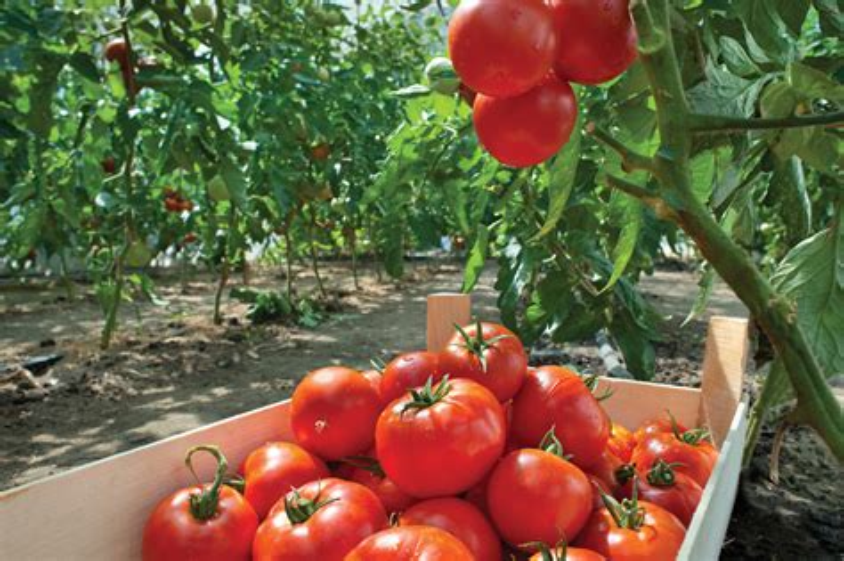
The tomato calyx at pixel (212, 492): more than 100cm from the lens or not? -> nope
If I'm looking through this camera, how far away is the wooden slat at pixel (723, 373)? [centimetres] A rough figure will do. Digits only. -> 77
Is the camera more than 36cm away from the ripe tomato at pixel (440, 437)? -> yep
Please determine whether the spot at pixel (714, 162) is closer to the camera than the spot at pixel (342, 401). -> yep
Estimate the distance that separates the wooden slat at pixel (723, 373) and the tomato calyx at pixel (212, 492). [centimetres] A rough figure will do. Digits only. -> 45
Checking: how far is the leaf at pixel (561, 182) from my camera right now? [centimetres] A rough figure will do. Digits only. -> 52
